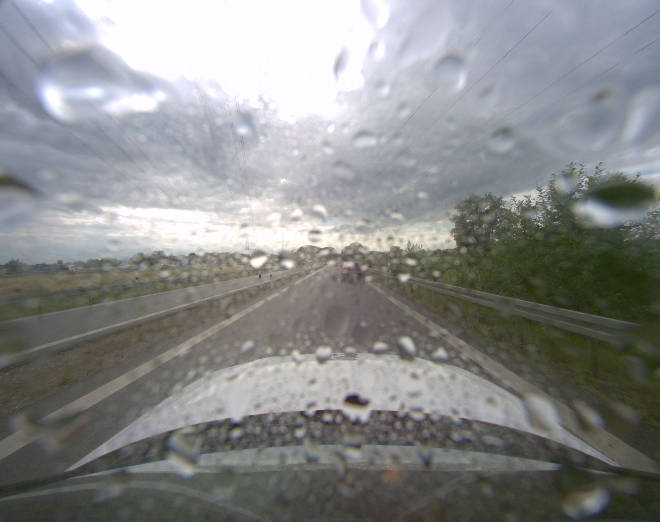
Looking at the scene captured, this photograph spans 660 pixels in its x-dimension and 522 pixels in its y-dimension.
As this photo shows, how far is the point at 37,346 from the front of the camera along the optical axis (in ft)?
16.0

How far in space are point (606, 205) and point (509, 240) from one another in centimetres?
235

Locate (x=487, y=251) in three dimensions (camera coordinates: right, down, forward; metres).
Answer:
(5.54, -0.30, 8.93)

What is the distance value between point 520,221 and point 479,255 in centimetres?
302

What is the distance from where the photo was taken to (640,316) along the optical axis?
173 inches

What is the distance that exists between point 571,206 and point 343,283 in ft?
41.1

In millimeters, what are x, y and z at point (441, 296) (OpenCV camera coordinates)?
(4120, 1396, 9544)

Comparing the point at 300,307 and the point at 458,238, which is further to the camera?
the point at 458,238

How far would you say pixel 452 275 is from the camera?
1229cm

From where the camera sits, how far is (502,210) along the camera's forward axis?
8442 millimetres

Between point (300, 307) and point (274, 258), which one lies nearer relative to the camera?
point (300, 307)

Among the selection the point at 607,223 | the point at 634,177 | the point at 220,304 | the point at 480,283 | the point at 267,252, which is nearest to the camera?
the point at 634,177

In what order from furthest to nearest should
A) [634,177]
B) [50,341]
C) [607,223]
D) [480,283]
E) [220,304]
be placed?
[220,304]
[480,283]
[607,223]
[634,177]
[50,341]

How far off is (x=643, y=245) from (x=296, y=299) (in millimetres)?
10124

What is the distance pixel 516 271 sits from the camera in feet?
21.8

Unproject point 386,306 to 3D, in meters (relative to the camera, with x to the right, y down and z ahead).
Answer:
(1.70, 1.51, 8.14)

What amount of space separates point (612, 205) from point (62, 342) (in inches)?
515

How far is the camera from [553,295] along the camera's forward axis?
19.3 feet

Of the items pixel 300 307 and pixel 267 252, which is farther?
pixel 267 252

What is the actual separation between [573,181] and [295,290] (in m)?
11.0

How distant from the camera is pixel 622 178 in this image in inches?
223

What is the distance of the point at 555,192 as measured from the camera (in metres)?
6.59

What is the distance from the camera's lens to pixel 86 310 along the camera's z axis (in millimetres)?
10183
